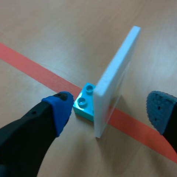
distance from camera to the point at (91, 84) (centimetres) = 15.1
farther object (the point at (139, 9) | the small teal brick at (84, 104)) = point at (139, 9)
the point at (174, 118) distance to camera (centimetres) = 9.2
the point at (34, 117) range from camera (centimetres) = 8.5
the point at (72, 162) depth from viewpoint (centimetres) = 13.4
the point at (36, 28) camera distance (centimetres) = 21.0
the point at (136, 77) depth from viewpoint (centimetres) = 17.7
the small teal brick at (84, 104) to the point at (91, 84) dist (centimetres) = 2.3
